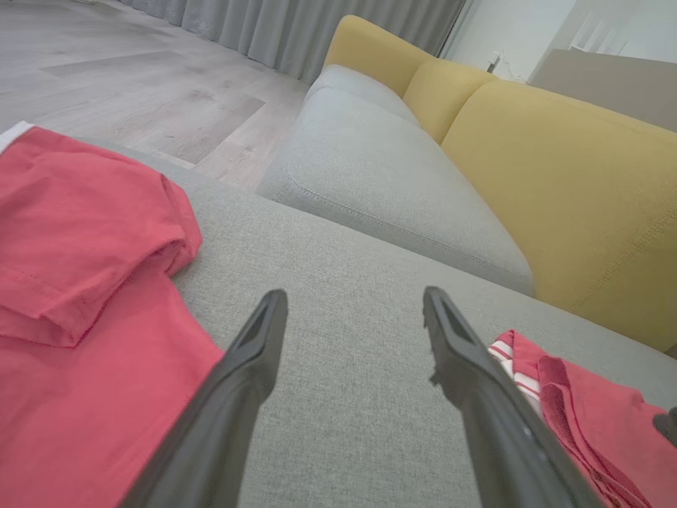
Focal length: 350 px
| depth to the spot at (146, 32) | 2498 mm |
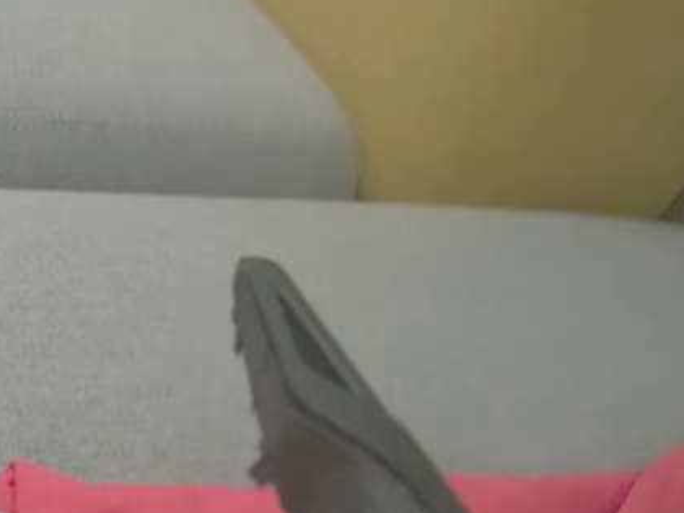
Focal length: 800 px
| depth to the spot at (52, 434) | 261 mm |
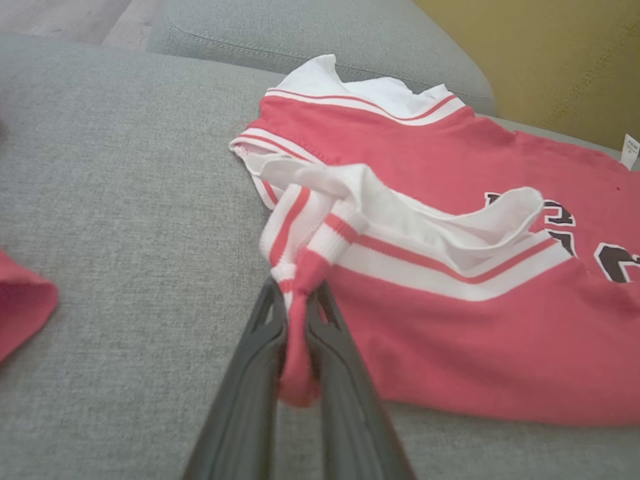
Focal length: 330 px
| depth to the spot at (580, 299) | 160 mm |
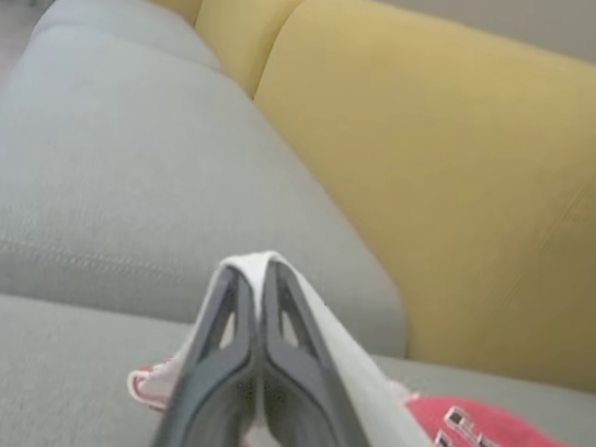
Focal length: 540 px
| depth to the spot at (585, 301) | 647 mm |
